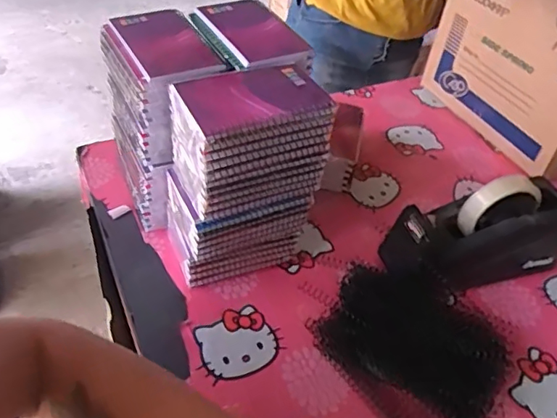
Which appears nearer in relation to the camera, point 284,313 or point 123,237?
point 284,313

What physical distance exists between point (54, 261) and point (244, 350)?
136.7 centimetres

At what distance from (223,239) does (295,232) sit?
9.0 centimetres

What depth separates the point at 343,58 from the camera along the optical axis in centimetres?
112.4

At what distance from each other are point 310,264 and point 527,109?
412 mm

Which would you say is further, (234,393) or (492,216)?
(492,216)

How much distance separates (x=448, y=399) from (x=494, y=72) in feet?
1.710

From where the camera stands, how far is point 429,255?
57.6cm

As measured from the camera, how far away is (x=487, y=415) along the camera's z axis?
0.526 meters

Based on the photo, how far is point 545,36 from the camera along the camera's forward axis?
2.392 ft

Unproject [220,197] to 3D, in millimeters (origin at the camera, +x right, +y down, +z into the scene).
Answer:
(-55, -12, 493)

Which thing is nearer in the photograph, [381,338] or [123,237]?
[381,338]

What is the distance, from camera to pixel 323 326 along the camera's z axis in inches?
22.58

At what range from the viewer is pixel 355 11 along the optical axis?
3.371 feet

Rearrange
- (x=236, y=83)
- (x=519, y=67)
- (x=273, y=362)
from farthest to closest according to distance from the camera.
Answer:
1. (x=519, y=67)
2. (x=273, y=362)
3. (x=236, y=83)

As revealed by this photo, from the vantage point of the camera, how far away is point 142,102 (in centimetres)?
49.9

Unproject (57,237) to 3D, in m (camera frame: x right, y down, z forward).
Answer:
(-0.753, 0.096, 1.768)

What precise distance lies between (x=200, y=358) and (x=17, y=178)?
176.1 centimetres

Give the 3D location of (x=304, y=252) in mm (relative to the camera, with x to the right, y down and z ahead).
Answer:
(30, 51, 650)

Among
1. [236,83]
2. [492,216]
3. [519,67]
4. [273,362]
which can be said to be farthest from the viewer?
[519,67]

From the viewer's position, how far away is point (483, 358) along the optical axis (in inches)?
20.77

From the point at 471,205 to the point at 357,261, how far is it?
13.7cm

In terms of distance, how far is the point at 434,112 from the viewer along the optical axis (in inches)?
36.38
